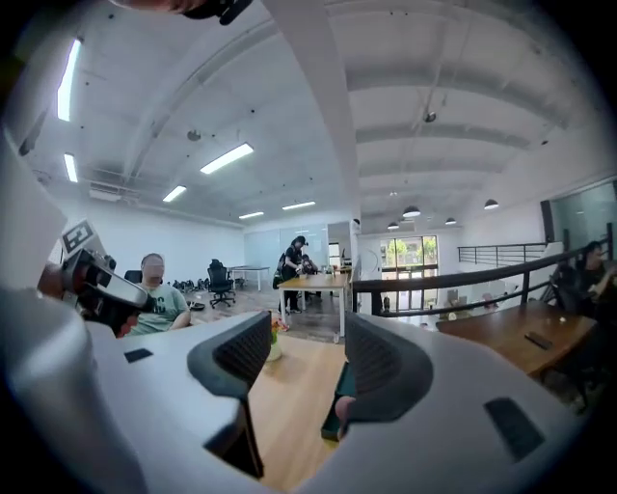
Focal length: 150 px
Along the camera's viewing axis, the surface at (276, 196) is 5.55 m out.
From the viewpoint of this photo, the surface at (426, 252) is 5.16 m away.
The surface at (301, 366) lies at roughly 0.50 m from the camera.
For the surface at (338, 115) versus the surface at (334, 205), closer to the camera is the surface at (338, 115).
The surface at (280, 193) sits 5.35 m from the camera.
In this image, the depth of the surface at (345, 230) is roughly 5.51 m.
